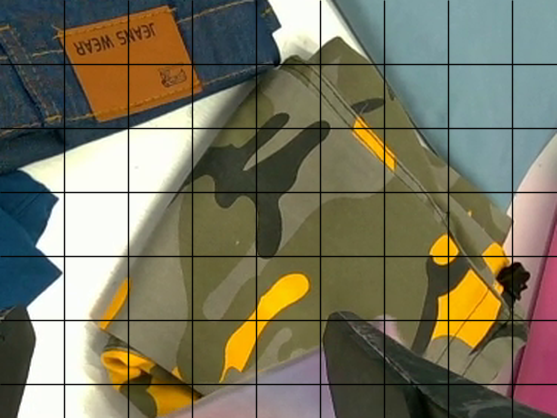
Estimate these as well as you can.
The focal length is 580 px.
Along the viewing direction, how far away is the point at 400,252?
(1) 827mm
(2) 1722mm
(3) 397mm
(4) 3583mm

3

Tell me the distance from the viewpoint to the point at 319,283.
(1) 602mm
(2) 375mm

2

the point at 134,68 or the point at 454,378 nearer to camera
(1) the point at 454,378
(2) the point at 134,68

1

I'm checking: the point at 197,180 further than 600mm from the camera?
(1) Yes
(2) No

2

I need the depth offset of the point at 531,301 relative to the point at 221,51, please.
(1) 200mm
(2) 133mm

1

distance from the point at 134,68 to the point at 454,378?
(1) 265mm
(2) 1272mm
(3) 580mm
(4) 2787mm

1

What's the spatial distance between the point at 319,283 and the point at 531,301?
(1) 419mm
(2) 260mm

2

